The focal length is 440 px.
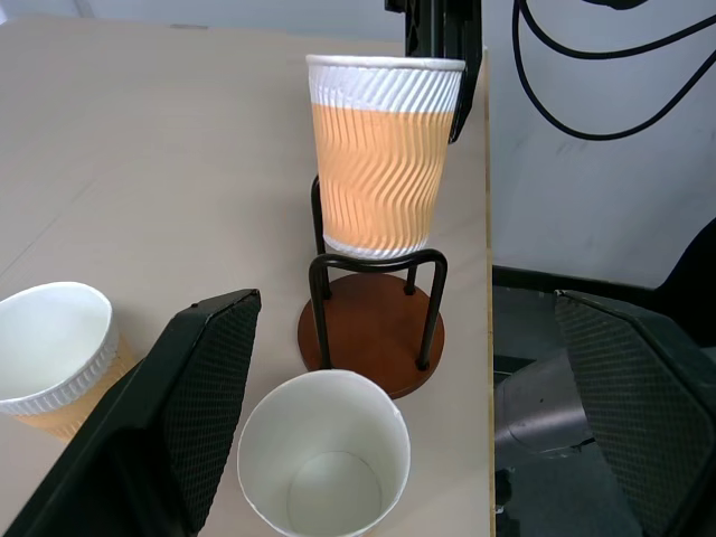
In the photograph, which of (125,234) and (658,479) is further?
(125,234)

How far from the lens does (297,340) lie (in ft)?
1.043

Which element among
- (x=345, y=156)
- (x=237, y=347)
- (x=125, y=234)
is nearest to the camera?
(x=237, y=347)

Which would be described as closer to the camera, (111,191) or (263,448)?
(263,448)

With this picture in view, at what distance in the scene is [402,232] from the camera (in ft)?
0.703

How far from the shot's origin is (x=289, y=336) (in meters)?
0.320

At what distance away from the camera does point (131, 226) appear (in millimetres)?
403

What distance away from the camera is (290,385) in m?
0.209

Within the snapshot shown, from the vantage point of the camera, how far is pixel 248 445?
192mm

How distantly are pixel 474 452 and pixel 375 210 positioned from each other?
16.6 centimetres

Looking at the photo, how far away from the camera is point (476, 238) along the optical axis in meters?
0.385

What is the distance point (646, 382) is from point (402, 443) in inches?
5.70

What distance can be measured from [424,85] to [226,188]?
306 mm

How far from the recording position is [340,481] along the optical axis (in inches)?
9.82

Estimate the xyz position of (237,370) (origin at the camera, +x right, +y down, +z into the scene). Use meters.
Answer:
(-0.024, 0.020, 0.088)

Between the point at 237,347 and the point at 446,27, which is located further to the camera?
the point at 446,27

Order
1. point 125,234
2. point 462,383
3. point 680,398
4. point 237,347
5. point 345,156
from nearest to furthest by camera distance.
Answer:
point 680,398 → point 237,347 → point 345,156 → point 462,383 → point 125,234

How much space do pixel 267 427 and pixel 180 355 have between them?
0.512 ft

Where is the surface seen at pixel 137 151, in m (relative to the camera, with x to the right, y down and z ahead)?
(-0.247, -0.133, 0.484)

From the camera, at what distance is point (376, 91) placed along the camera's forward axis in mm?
175

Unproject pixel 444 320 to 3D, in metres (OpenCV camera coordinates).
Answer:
(0.063, 0.037, 0.329)

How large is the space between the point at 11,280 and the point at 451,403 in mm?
368
